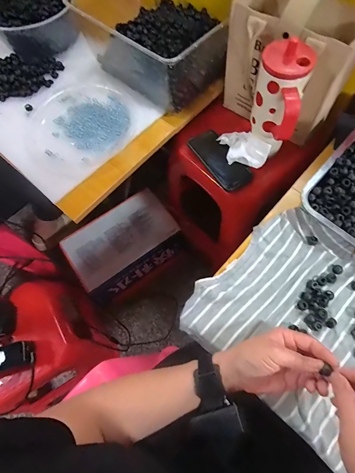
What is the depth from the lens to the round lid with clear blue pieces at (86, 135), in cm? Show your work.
Edges: (30, 129), (130, 129)
Physical size across the view ≈ 21.9 cm
Size in pixels = 130 - 30 = 100 px
Focal length ≈ 270 px
Distance = focal length * physical size / size in pixels = 270 * 21.9 / 100 = 59.1 cm
